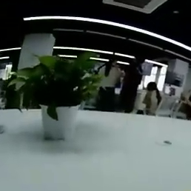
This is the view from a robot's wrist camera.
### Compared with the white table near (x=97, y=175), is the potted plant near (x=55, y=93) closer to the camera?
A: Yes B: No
B

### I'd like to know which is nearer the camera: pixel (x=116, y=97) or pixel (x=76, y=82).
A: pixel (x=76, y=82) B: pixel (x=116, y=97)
A

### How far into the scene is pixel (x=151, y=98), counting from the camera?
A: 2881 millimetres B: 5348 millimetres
A

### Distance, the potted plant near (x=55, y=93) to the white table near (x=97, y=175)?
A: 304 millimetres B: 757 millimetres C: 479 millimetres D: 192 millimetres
A

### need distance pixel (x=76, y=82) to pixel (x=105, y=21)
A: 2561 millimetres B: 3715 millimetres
B

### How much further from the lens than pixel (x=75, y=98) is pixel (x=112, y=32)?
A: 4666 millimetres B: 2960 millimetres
A

